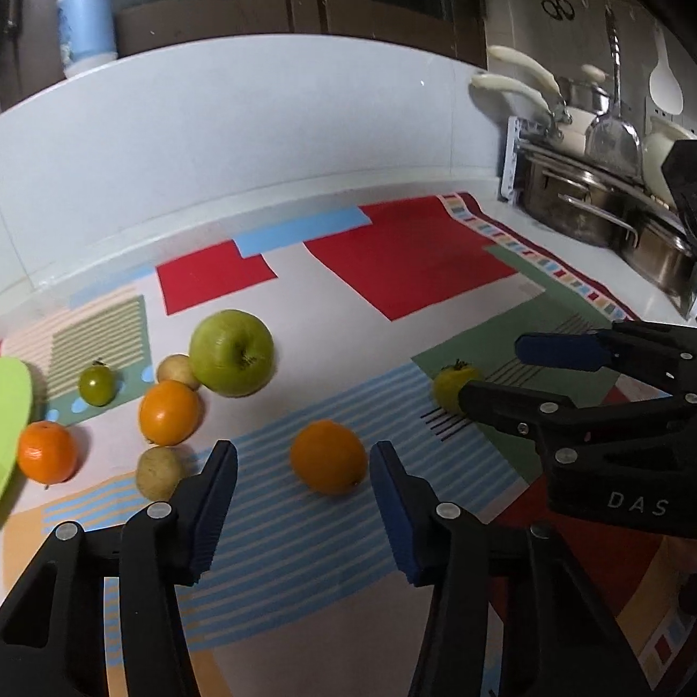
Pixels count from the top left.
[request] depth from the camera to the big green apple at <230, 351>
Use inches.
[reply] about 6.6 in
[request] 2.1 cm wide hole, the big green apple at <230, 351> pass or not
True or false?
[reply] false
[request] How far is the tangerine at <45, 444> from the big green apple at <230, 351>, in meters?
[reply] about 0.120 m
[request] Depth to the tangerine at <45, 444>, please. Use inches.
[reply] about 5.4 in
